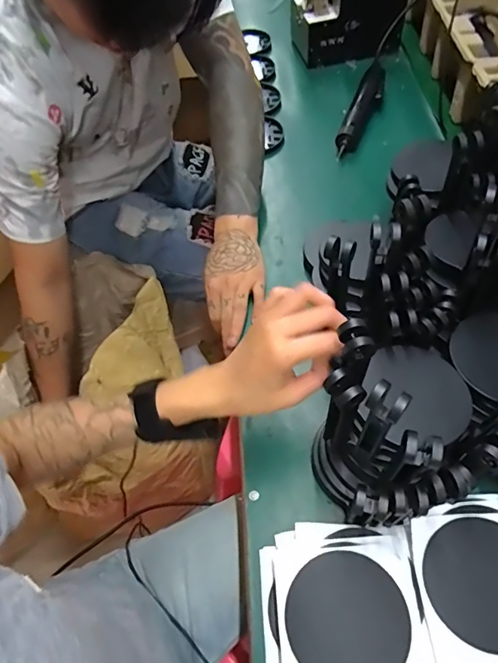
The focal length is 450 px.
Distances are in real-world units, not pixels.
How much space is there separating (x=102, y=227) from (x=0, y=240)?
46.5 centimetres

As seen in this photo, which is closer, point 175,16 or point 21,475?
point 21,475

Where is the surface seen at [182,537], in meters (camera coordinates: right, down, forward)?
(-0.083, 0.256, 0.561)

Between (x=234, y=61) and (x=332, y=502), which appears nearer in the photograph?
(x=332, y=502)

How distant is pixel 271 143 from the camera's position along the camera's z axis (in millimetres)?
728

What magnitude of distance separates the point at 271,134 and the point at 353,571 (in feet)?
2.083

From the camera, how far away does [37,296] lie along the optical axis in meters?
0.654

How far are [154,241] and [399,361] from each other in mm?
531

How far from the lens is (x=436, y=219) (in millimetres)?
507

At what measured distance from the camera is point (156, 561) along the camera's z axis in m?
0.551

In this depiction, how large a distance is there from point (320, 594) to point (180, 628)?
22.7 cm

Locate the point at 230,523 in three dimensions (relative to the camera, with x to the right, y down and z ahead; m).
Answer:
(-0.022, 0.232, 0.543)

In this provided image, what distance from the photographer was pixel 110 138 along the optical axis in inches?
29.26

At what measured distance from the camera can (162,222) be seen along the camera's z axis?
80.1cm

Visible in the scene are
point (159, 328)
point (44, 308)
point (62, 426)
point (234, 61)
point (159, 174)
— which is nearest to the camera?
point (62, 426)

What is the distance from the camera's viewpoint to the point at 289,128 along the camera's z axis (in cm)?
76.3

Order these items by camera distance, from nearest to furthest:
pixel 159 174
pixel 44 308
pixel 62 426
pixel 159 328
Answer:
pixel 62 426 → pixel 44 308 → pixel 159 328 → pixel 159 174

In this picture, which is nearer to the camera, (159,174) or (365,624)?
(365,624)

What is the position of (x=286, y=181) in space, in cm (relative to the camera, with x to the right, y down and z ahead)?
(5.7, -22.7, 68.0)

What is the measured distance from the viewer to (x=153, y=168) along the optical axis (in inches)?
34.12

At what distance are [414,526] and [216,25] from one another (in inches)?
24.79

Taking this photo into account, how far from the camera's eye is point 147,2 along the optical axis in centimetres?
43.4

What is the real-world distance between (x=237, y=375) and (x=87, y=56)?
0.480m
